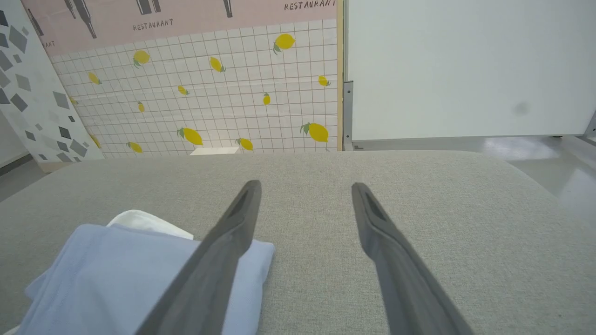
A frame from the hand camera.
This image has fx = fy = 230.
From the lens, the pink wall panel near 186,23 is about 0.85 m away.
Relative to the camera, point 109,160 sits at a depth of 0.57 m.
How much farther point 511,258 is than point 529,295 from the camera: 0.03 m.
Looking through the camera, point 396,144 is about 1.18 m away.
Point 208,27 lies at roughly 0.85 m from the camera.
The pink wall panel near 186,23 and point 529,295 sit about 1.13 m from each other.
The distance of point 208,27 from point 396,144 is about 1.00 m.
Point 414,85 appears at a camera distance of 1.02 m.
